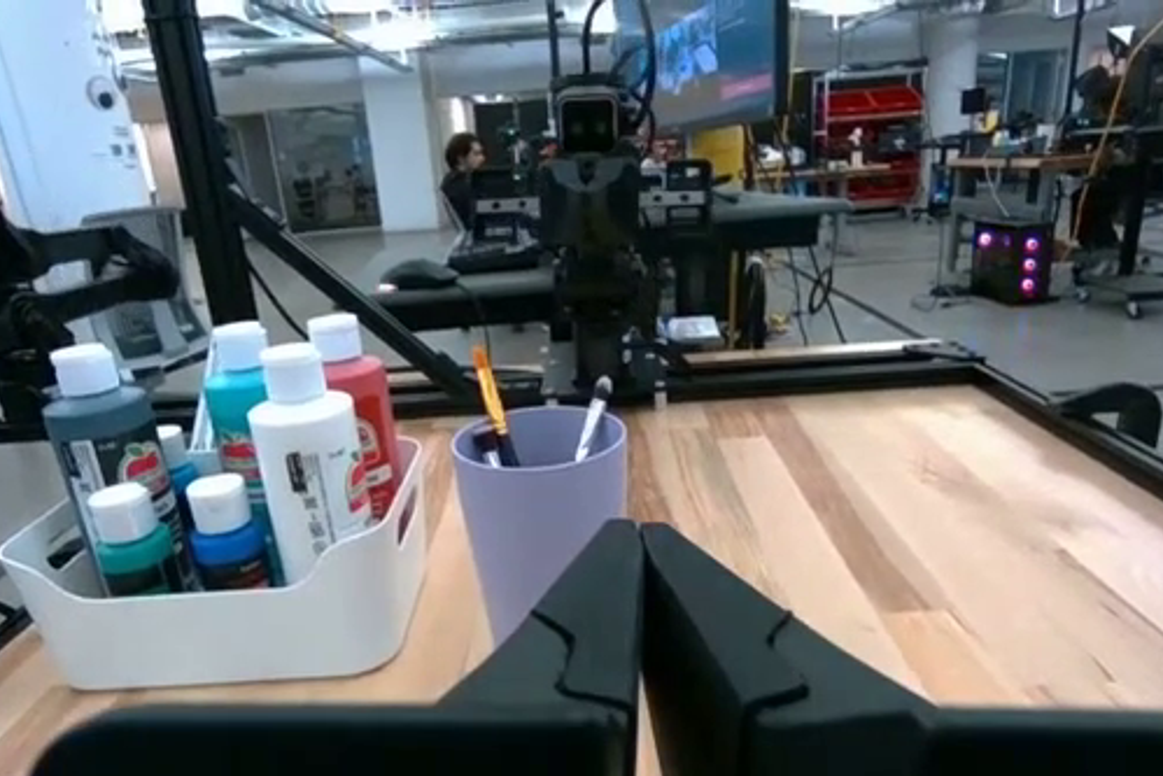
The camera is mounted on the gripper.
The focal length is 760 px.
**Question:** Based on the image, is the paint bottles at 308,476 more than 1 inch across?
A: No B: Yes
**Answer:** B

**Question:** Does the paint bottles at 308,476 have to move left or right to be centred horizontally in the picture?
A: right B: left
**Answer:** A

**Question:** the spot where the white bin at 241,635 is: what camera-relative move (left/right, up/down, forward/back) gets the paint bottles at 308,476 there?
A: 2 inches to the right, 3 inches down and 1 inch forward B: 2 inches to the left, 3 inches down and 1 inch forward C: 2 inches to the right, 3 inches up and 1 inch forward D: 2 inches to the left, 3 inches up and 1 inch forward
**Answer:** B

